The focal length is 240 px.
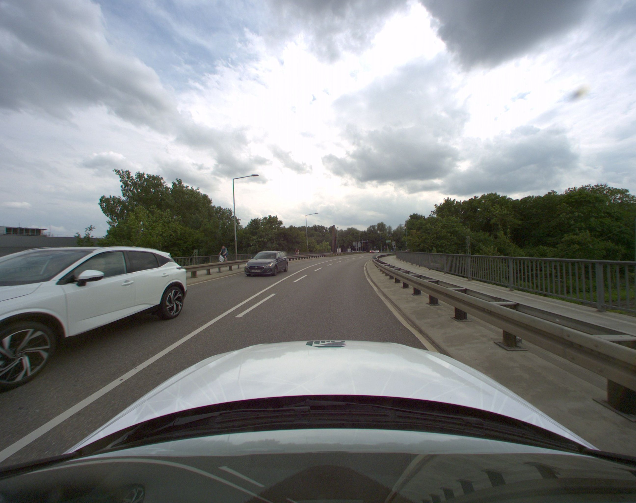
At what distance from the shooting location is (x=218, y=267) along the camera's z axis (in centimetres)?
1519

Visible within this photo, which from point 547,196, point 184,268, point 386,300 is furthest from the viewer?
point 547,196

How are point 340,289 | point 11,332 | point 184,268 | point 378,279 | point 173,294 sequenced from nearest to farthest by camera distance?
point 11,332 → point 173,294 → point 184,268 → point 340,289 → point 378,279

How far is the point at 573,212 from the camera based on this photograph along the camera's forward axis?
60.9 metres

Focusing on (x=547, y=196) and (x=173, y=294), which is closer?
(x=173, y=294)

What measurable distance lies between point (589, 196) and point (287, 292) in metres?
79.3

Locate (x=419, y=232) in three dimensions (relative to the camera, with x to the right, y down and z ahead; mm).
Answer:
(22157, -3912, 54169)

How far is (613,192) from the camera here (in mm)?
60117

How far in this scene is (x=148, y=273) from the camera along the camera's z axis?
4.64 m

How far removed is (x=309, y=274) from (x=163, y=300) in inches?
375

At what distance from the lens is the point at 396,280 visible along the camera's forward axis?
32.5ft

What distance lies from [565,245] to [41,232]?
144 m

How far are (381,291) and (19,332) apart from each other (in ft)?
26.4

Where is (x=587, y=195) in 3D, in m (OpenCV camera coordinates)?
(60.39, -12.27, 54.28)

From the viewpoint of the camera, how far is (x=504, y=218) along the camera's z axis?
65.9m

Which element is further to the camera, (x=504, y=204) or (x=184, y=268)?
(x=504, y=204)

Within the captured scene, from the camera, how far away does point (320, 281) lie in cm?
1143

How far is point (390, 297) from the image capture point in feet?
24.1

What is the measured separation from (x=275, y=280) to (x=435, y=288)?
26.2 feet

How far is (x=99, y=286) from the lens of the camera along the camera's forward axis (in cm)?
367

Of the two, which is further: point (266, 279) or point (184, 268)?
point (266, 279)

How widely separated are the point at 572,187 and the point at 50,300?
99.5 meters

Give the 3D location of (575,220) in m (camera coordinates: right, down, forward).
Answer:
(56.76, -6.49, 53.49)
